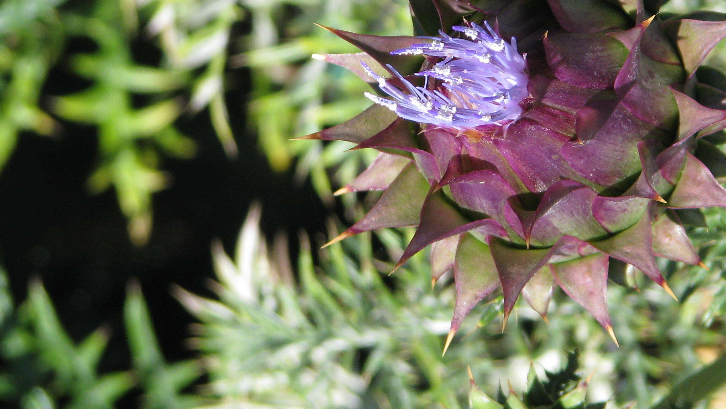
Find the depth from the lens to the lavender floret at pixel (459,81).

About 19.6 cm

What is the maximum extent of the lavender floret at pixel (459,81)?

About 2.5 cm

